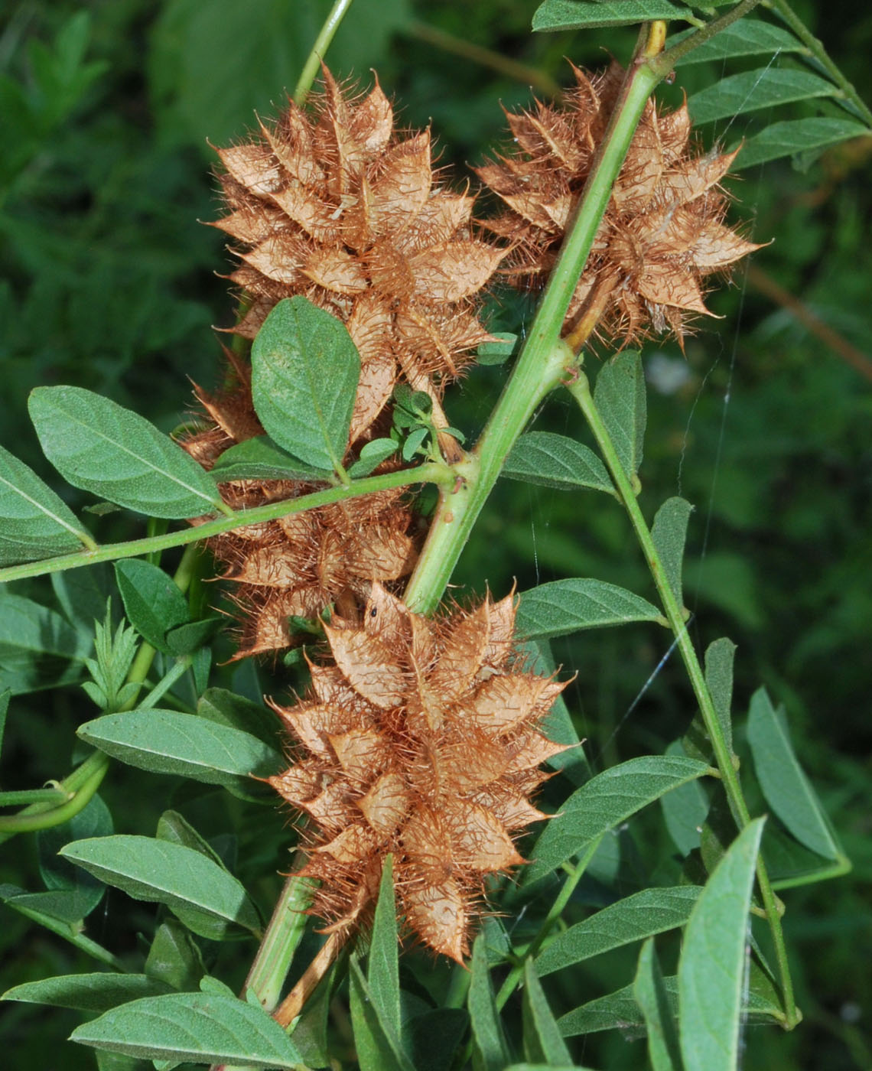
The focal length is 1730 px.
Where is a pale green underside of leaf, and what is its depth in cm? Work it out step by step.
Pixel: (181, 746)
Edges: (80, 726), (282, 765)
Apparent span = sqrt((282 - 80)^2 + (765 - 726)^2) = 206 px
Real span: about 3.0 cm
Depth = focal length * real span / apparent span = 1730 * 3.0 / 206 = 25.2 cm
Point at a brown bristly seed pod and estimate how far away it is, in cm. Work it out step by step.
Pixel: (417, 763)
Edges: (411, 929), (439, 618)
Apparent span = sqrt((439 - 411)^2 + (929 - 618)^2) = 312 px
Real span: about 4.3 cm
Depth = focal length * real span / apparent span = 1730 * 4.3 / 312 = 23.8 cm
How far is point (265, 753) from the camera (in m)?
0.265
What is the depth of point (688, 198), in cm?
26.5
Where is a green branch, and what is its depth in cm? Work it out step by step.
Pixel: (695, 676)
Edges: (583, 376), (797, 1019)
Apparent span = sqrt((797 - 583)^2 + (1019 - 376)^2) = 678 px
Real span: about 10.5 cm
Depth = focal length * real span / apparent span = 1730 * 10.5 / 678 = 26.8 cm
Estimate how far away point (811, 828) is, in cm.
34.1
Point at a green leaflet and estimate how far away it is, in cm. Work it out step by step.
Pixel: (165, 877)
Edges: (66, 845), (259, 920)
Apparent span = sqrt((259 - 66)^2 + (920 - 845)^2) = 207 px
Real span: about 3.1 cm
Depth = focal length * real span / apparent span = 1730 * 3.1 / 207 = 25.9 cm
